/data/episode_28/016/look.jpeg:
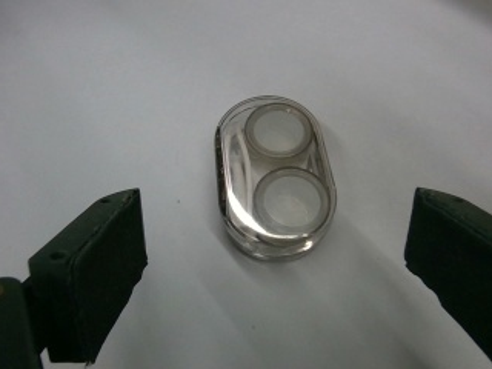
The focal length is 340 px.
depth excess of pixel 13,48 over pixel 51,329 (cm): 11.7
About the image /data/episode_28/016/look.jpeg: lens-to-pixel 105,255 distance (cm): 7.1
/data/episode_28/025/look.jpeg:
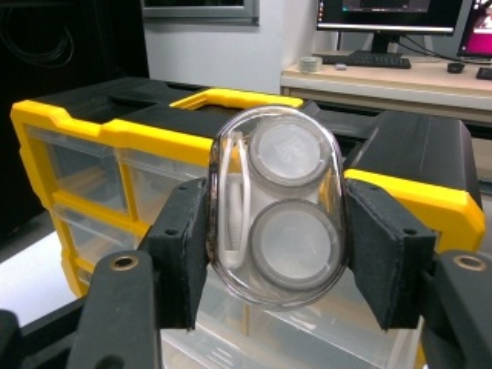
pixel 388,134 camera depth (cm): 24.0
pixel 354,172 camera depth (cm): 18.6
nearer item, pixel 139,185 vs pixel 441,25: pixel 139,185
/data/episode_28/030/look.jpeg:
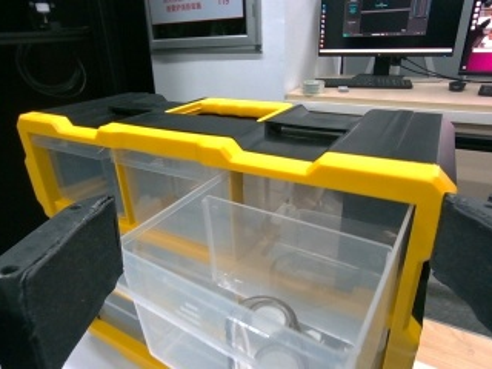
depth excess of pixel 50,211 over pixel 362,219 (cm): 16.9
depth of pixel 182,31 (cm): 149.0
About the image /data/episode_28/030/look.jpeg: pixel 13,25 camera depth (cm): 119.2
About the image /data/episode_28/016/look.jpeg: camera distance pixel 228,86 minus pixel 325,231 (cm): 4.3
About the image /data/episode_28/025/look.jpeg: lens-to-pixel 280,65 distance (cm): 132.7
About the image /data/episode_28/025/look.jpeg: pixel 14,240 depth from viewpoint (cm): 152.4
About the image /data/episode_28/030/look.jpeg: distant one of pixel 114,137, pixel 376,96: pixel 376,96
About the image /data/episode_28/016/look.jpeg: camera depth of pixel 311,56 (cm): 16.3
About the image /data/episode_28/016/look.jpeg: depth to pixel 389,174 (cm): 13.1
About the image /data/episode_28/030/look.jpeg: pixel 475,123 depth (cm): 113.0
